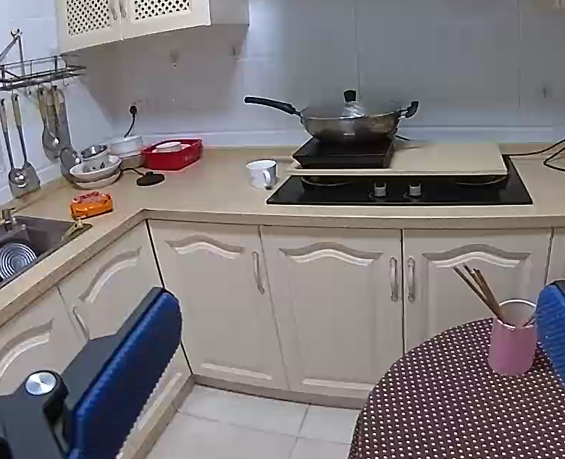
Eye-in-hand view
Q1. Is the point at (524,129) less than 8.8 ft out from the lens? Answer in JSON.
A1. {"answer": true}

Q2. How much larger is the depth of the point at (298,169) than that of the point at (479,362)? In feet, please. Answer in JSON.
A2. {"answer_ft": 2.0}

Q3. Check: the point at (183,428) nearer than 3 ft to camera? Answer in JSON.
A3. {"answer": false}

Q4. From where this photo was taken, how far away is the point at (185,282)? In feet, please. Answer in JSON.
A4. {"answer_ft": 4.8}

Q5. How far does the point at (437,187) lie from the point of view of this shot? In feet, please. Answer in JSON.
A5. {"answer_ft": 4.1}

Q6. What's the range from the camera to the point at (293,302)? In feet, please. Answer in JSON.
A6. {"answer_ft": 4.4}

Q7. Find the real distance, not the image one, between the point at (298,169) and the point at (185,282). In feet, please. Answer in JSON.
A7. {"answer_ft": 1.8}

